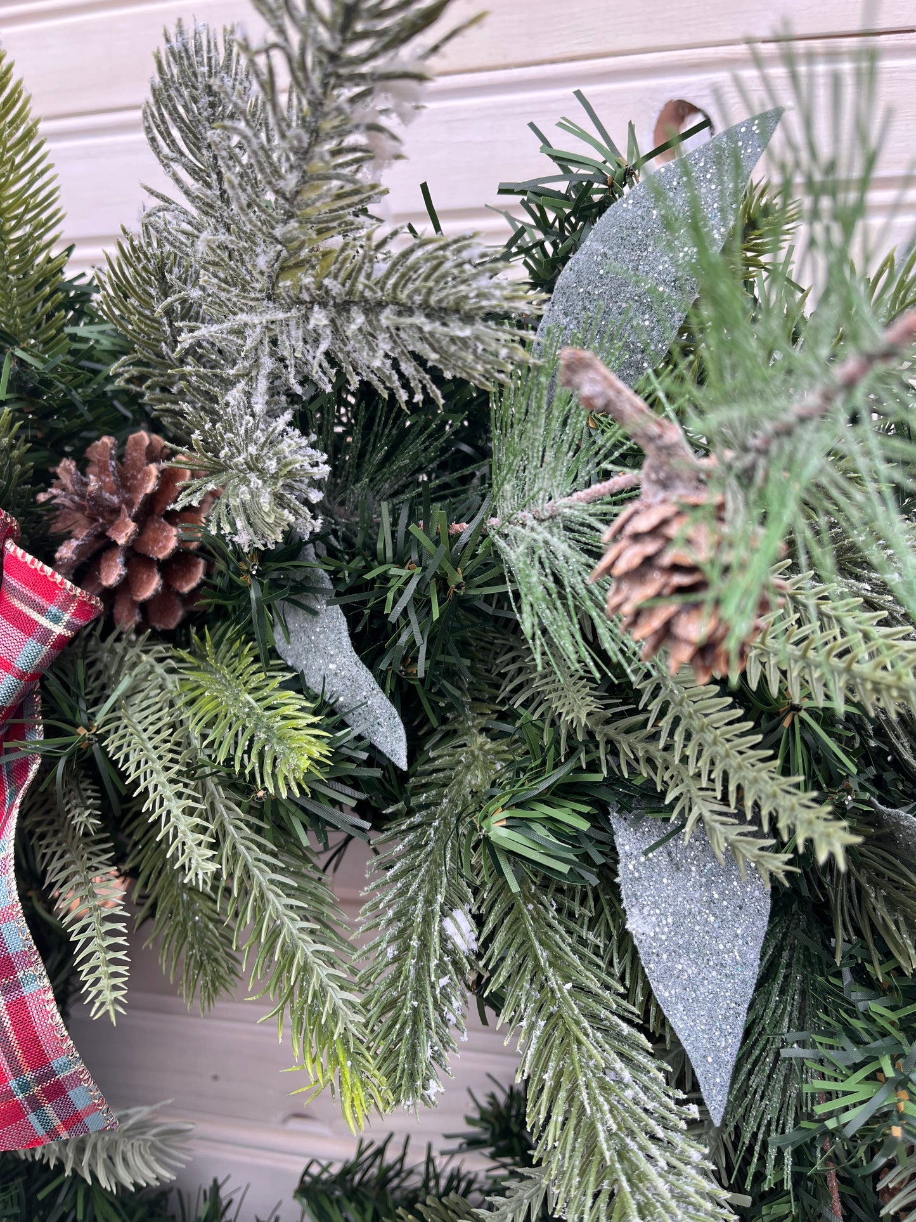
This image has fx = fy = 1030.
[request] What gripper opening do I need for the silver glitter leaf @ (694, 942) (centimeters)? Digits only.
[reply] 3.9
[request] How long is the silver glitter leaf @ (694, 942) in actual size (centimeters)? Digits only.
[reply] 9.1
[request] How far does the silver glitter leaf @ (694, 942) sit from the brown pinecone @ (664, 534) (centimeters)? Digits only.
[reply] 14.5
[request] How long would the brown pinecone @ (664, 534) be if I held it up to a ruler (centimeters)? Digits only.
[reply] 7.5
